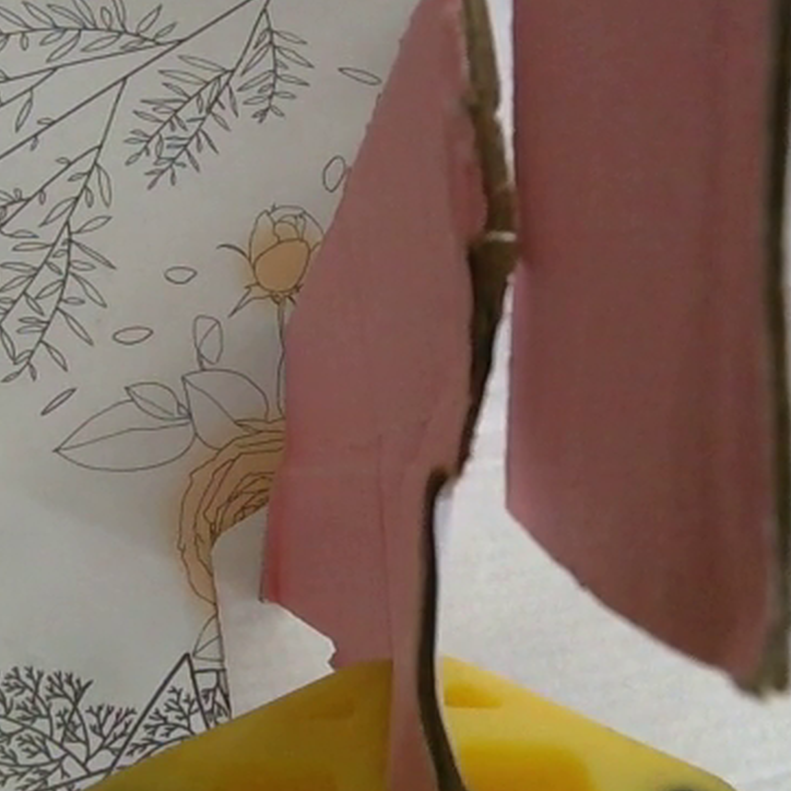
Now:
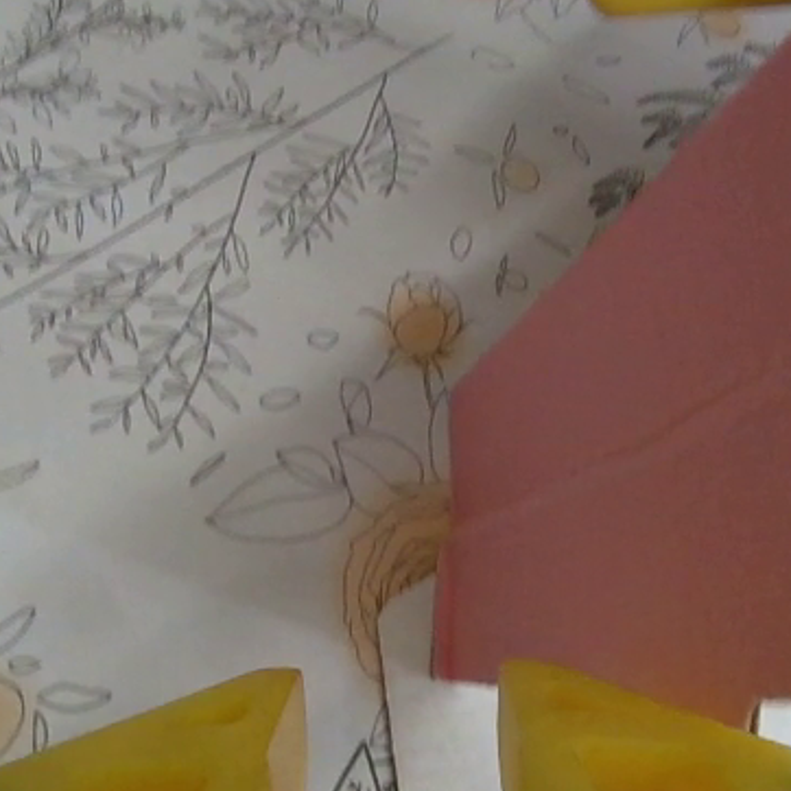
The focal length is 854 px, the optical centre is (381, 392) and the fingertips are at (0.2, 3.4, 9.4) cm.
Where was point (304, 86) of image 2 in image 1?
[184, 1]
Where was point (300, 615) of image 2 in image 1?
[138, 538]
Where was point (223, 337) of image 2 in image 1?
[82, 273]
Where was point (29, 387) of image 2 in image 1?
out of view
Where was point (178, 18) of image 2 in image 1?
out of view
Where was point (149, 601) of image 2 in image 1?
out of view
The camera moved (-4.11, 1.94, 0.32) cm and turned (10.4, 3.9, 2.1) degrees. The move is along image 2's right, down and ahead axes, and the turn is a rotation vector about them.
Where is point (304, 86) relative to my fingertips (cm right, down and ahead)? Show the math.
In image 1: (184, 1)
Lens distortion: small
Without the rotation = (184, 1) rotated by (-10.4, -3.9, -2.1) degrees = (125, 179)
Parallax in x = 125 − 304 = -179 px
Pixels from centre = 125 − 381 = -256 px
Depth = (focal length × move right − pixels from centre × move ahead) ÷ parallax = (854 × (-4.11) − (-256) × 0.32) ÷ (-179) = (-3509.94 − (-81.92)) ÷ (-179) = -3428.02 ÷ (-179) = 19.2 cm
Right of the camera = (x − centre x) × depth ÷ focal length = (304 − 381) × 19.2 ÷ 854 = -1.7 cm
Down from the camera = (y − centre y) × depth ÷ focal length = (86 − 392) × 19.2 ÷ 854 = -6.9 cm
From the fingertips = (right, down, depth) − fingertips = (-1.7, -6.9, 19.2) − (0.2, 3.4, 9.4) = (-1.9, -10.3, 9.8) cm
If I closed now, would that point be between the fingertips? no
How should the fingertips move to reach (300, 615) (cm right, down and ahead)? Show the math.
In image 1: (138, 538)
Lens distortion: small
Without the rotation = (138, 538) rotated by (-10.4, -3.9, -2.1) degrees = (68, 721)
Parallax in x = 68 − 300 = -232 px
Pixels from centre = 68 − 381 = -313 px
Depth = (focal length × move right − pixels from centre × move ahead) ÷ parallax = (854 × (-4.11) − (-313) × 0.32) ÷ (-232) = (-3509.94 − (-100.16)) ÷ (-232) = -3409.78 ÷ (-232) = 14.7 cm
Right of the camera = (x − centre x) × depth ÷ focal length = (300 − 381) × 14.7 ÷ 854 = -1.4 cm
Down from the camera = (y − centre y) × depth ÷ focal length = (615 − 392) × 14.7 ÷ 854 = 3.8 cm
From the fingertips = (right, down, depth) − fingertips = (-1.4, 3.8, 14.7) − (0.2, 3.4, 9.4) = (-1.6, 0.4, 5.3) cm
If I closed now, would that point be between the fingertips? no
